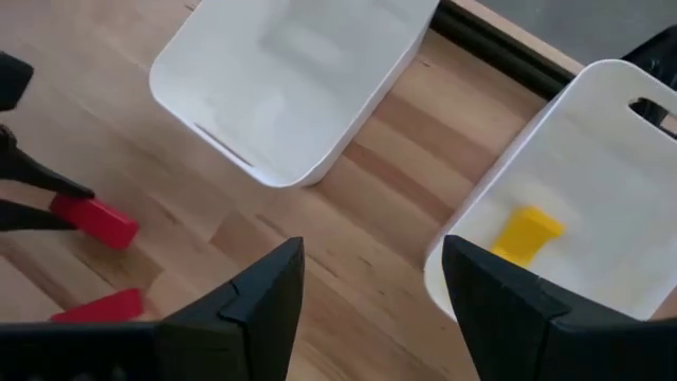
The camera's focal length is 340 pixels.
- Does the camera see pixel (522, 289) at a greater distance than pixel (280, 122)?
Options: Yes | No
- No
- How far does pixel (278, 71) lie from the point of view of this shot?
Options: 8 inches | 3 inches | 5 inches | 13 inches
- 13 inches
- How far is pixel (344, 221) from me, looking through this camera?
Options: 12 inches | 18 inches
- 12 inches
